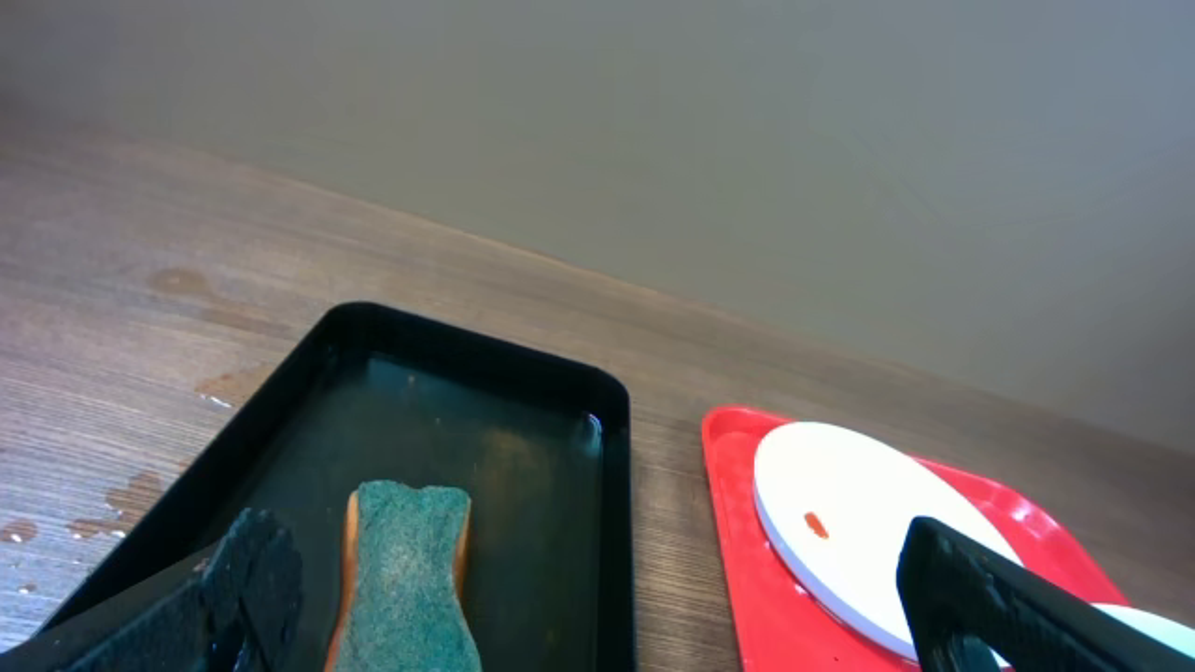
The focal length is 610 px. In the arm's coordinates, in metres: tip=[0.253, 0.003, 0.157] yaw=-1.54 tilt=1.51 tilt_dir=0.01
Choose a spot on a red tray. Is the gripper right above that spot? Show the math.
Red tray: at (794, 637)
Spot straight below the gripper: below the picture
Offset right in the picture ≈ 0.160 m
Offset up in the picture ≈ 0.125 m
Picture right, in the arm's axes = (cos(yaw), sin(yaw)) = (cos(-1.54), sin(-1.54)) = (0.031, -1.000)
Picture up, in the arm's axes = (-sin(yaw), cos(yaw)) = (1.000, 0.031)
Move = offset right × picture right + offset up × picture up = 0.160 × (0.031, -1.000) + 0.125 × (1.000, 0.031) = (0.130, -0.156) m
Target = tip + move = (0.253, 0.003) + (0.130, -0.156) = (0.383, -0.153) m
Distance to move = √(0.130² + (-0.156)²) = 0.203 m
Lined up (within 0.02 m)? 0.203 ≥ 0.02, so no
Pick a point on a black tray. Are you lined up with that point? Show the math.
Black tray: at (404, 400)
Spot straight below the gripper: below the picture
Offset right in the picture ≈ -0.069 m
Offset up in the picture ≈ 0.228 m
Picture right, in the arm's axes = (cos(yaw), sin(yaw)) = (cos(-1.54), sin(-1.54)) = (0.031, -1.000)
Picture up, in the arm's axes = (-sin(yaw), cos(yaw)) = (1.000, 0.031)
Move = offset right × picture right + offset up × picture up = -0.069 × (0.031, -1.000) + 0.228 × (1.000, 0.031) = (0.226, 0.076) m
Target = tip + move = (0.253, 0.003) + (0.226, 0.076) = (0.479, 0.079) m
Distance to move = √(0.226² + 0.076²) = 0.238 m
Lined up (within 0.02 m)? 0.238 ≥ 0.02, so no
